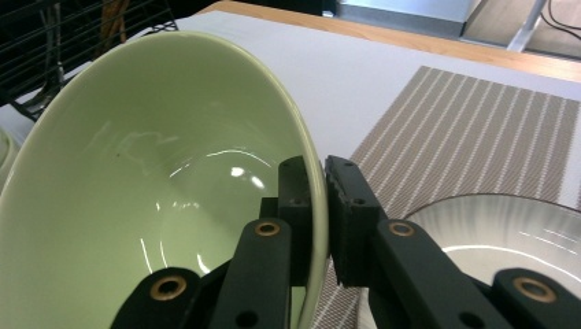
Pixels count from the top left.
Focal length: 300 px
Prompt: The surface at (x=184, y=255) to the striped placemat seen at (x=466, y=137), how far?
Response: 0.259 meters

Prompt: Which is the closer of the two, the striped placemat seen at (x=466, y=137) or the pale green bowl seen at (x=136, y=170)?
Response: the pale green bowl

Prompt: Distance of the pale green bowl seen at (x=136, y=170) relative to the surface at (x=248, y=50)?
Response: 0.357 meters

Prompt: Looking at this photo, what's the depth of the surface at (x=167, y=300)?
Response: 0.049 meters

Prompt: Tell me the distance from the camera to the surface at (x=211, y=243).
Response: 0.130 meters

